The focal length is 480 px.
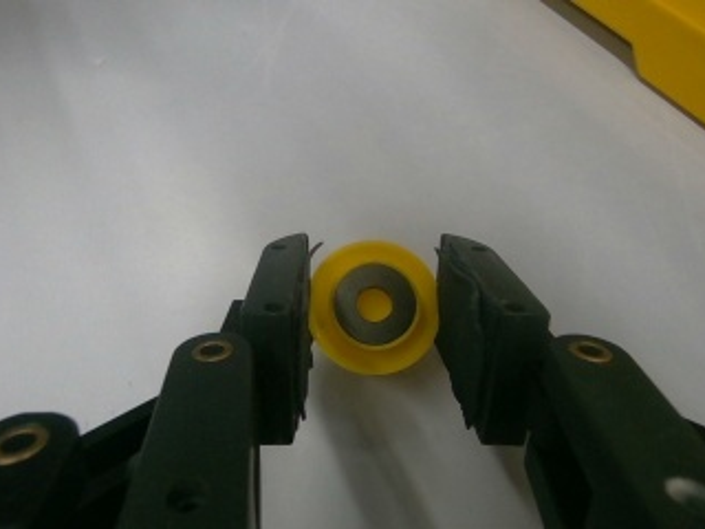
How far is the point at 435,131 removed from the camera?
15.7 cm

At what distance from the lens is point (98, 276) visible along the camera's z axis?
0.128 m

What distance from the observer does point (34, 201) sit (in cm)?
13.9

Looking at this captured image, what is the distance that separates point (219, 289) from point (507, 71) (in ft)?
0.415

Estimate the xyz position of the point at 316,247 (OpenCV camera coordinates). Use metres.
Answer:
(-0.010, -0.005, 0.131)

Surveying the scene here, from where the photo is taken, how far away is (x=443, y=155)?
0.500ft

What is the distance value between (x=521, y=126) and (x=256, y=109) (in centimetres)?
8.8

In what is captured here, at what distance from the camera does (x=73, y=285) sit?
4.99 inches

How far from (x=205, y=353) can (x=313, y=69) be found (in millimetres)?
131

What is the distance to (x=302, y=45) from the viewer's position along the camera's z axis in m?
0.176

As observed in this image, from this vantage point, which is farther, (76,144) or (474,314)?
(76,144)

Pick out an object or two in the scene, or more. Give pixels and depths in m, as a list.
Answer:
- small yellow wheel (375, 307): 0.090 m
- white table sheet (91, 166): 0.146 m

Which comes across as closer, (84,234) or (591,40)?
(84,234)

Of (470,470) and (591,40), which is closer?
(470,470)

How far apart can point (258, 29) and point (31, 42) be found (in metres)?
0.085

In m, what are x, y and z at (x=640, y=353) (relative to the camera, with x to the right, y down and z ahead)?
(0.073, 0.023, 0.123)

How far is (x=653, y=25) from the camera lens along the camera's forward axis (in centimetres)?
15.9

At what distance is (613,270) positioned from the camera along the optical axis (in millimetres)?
135
